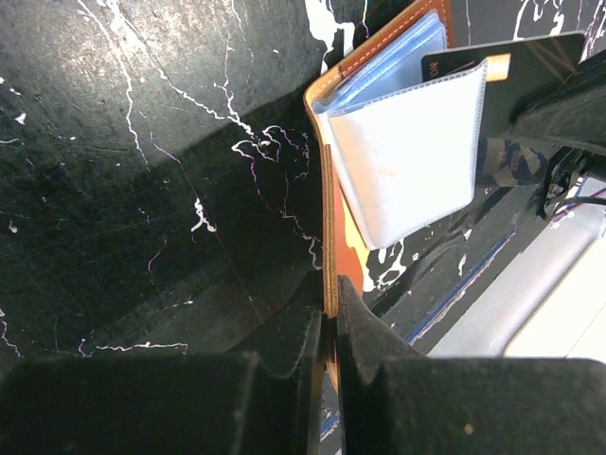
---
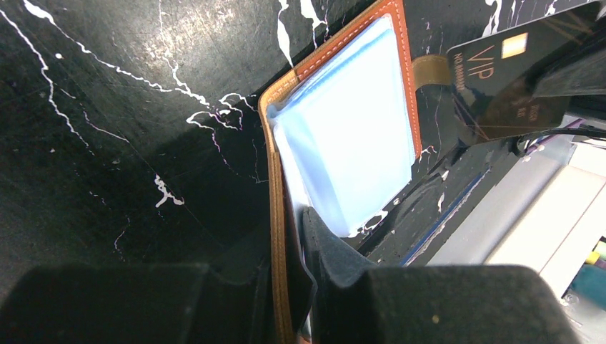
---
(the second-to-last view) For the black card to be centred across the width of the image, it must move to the left.
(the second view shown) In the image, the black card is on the right.
